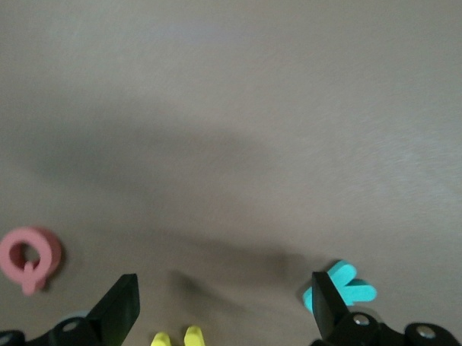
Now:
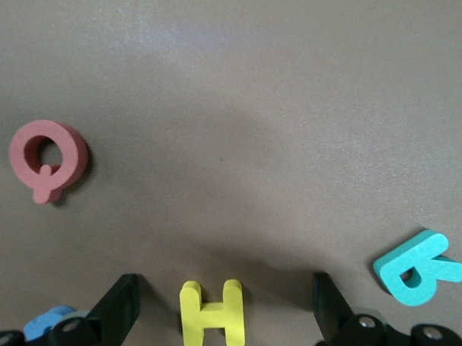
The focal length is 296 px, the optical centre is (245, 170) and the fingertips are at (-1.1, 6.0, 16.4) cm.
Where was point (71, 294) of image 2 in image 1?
out of view
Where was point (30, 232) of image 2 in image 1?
[25, 316]
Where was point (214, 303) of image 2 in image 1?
out of view
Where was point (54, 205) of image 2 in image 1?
[40, 291]
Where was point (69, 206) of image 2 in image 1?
[53, 289]
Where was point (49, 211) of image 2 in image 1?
[37, 297]
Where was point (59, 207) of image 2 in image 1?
[45, 291]
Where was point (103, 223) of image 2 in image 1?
[82, 298]
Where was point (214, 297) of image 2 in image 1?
[179, 342]
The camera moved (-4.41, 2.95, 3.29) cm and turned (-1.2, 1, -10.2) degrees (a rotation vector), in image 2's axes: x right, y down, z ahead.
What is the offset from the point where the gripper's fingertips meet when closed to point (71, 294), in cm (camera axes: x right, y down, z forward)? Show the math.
Same point in image 1: out of view, so can't triangulate
Depth by eye ≈ 14.7 cm
Right of the camera ≈ -8.8 cm
Down from the camera ≈ 6.3 cm
From the fingertips = (right, down, depth) - fingertips = (-8.8, 6.3, 14.7) - (-1.1, 6.0, 16.4) = (-7.7, 0.3, -1.7) cm
If I closed now, would that point be between the fingertips? no
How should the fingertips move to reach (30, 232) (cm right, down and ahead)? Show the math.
Same point in image 1: (25, 316)
Lens distortion: small
With the camera's turn undone = (25, 316) rotated by (1.2, -1, 10.2) degrees = (-3, 269)
Parallax in y = 269 - 232 = 37 px
Pixels from centre = 269 - 170 = 99 px
Depth = (focal length * move down - pixels from centre * move ahead) / parallax = (296 * 2.95 - 99 * 3.29) / 37 = (873.2 - 325.71) / 37 = 547.49 / 37 = 14.8 cm
Right of the camera ≈ -10.9 cm
Down from the camera ≈ 3.2 cm
From the fingertips = (right, down, depth) - fingertips = (-10.9, 3.2, 14.8) - (-1.1, 6.0, 16.4) = (-9.8, -2.8, -1.6) cm
If I closed now, would that point be between the fingertips? no
